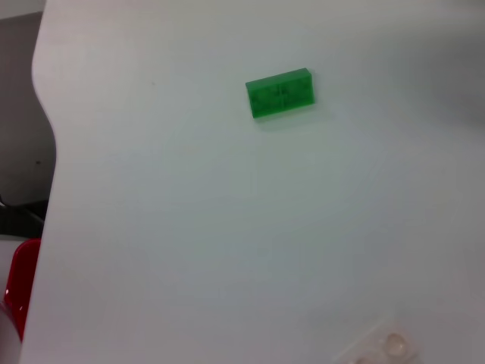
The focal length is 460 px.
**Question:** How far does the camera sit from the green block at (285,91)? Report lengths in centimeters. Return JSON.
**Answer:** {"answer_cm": 22.2}

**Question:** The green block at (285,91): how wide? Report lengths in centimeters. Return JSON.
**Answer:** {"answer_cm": 1.7}

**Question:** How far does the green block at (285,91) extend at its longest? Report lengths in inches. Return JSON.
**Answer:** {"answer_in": 1.2}

